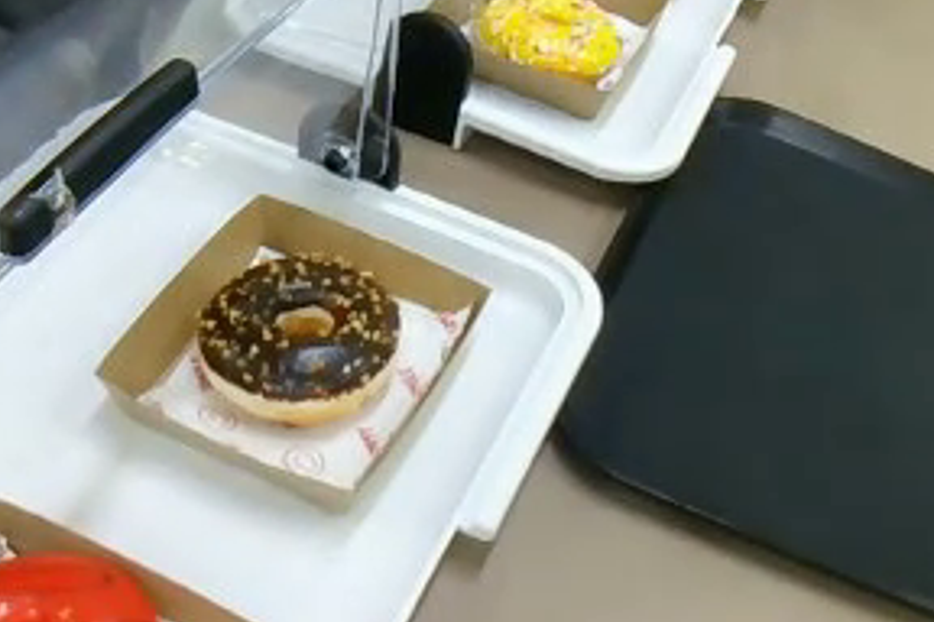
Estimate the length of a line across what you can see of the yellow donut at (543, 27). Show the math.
True size ≈ 8.7 cm
Edge pixels: (482, 15), (616, 41)
Size in the image = √((616 − 482)² + (41 − 15)²) = 136 px
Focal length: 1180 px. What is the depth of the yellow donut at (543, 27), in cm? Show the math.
Depth = focal length × true size / size in the image = 1180 × 8.7 / 136 = 75.5 cm
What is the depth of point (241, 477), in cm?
50.9
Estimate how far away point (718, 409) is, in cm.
58.4
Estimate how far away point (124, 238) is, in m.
0.60
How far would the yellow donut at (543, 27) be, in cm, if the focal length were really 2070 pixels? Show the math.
Depth = focal length × true size / size in the image = 2070 × 8.7 / 136 = 132.4 cm
